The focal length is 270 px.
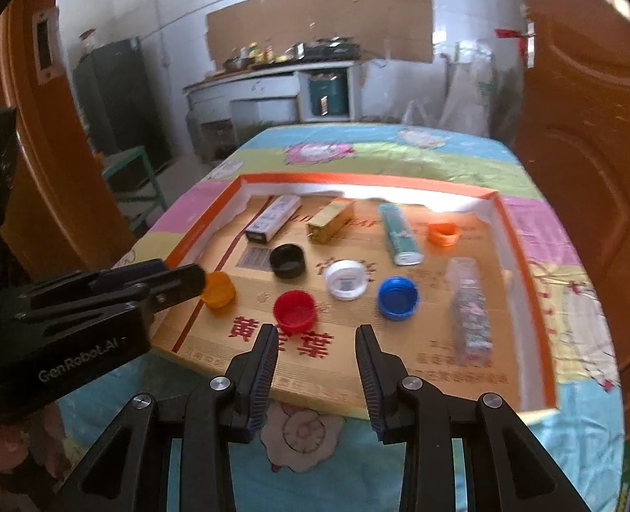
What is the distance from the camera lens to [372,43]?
4.728ft

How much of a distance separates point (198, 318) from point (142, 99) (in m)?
2.760

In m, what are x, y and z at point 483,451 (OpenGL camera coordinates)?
(0.045, -0.052, -0.047)

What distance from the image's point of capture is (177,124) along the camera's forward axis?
2.270 meters

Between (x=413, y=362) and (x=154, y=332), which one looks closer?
(x=413, y=362)

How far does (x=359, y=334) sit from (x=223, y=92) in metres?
1.916

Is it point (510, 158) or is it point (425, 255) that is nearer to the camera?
point (425, 255)

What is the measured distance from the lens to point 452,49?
4.229 feet

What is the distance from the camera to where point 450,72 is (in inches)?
54.93

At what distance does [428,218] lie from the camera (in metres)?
0.259

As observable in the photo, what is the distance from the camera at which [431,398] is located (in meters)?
0.067

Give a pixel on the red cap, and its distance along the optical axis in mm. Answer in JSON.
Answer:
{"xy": [294, 311], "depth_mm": 191}

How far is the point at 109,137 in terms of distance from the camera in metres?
1.667

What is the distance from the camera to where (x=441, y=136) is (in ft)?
1.500

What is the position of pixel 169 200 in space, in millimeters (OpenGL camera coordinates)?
(-1096, 418, -1794)

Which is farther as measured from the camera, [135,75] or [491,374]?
[135,75]

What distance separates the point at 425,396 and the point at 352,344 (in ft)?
0.346

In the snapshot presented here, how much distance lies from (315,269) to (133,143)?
2643mm
